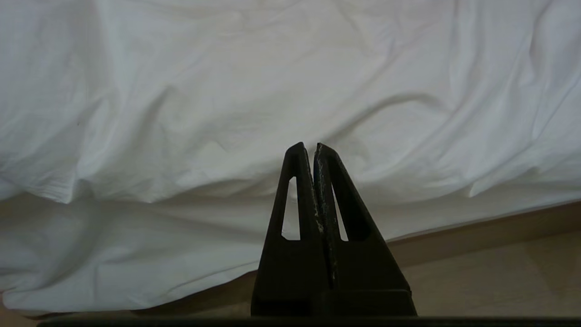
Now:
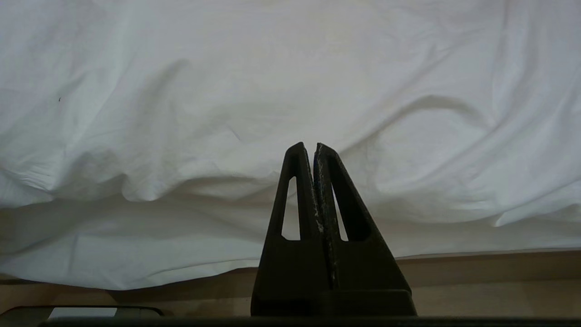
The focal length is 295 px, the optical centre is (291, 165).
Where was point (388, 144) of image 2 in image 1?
[362, 139]
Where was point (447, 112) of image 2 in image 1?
[409, 104]
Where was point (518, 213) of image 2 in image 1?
[487, 182]
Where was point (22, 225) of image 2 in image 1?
[46, 260]
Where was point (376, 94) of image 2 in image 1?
[345, 97]
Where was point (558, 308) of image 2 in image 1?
[557, 265]
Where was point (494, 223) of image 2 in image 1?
[468, 194]
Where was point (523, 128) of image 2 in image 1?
[478, 107]
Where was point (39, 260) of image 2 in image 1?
[65, 289]
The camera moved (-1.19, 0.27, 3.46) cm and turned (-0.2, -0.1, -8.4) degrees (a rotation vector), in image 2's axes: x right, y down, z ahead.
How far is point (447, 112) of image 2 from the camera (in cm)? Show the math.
Match in image 1: (409, 104)
Lens distortion: small
Without the rotation = (409, 104) rotated by (0.2, 0.1, 8.4) degrees = (417, 121)
Disparity in x = 417 − 447 = -30 px
Pixels from centre = 417 − 291 = 126 px
Depth = (focal length × move right − pixels from centre × move ahead) / disparity = (295 × (-1.19) − 126 × 3.46) / (-30) = (-351.05 − 435.96) / (-30) = -787.01 / (-30) = 26.2 cm
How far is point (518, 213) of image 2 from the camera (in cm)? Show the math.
Match in image 1: (487, 182)
Lens distortion: small
Without the rotation = (487, 182) rotated by (0.2, 0.1, 8.4) degrees = (483, 209)
Disparity in x = 483 − 518 = -35 px
Pixels from centre = 483 − 291 = 192 px
Depth = (focal length × move right − pixels from centre × move ahead) / disparity = (295 × (-1.19) − 192 × 3.46) / (-35) = (-351.05 − 664.32) / (-35) = -1015.37 / (-35) = 29.0 cm
